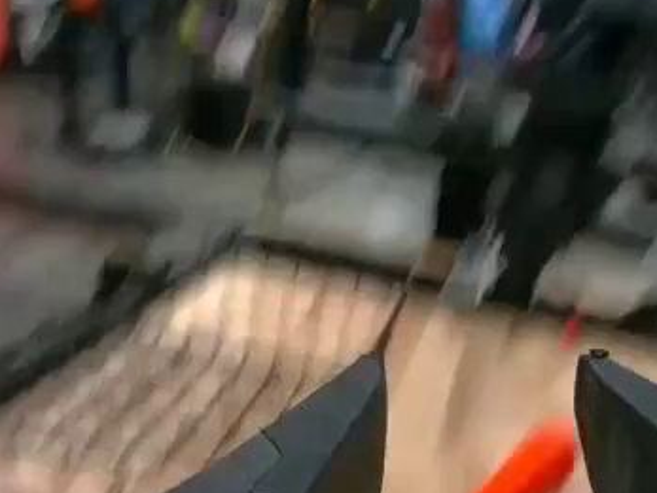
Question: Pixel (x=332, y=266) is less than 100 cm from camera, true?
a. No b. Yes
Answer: b

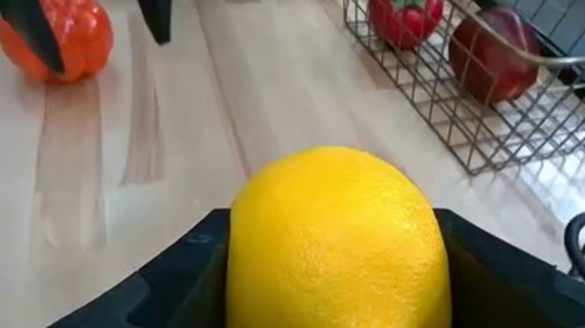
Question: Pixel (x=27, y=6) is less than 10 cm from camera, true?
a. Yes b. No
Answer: b

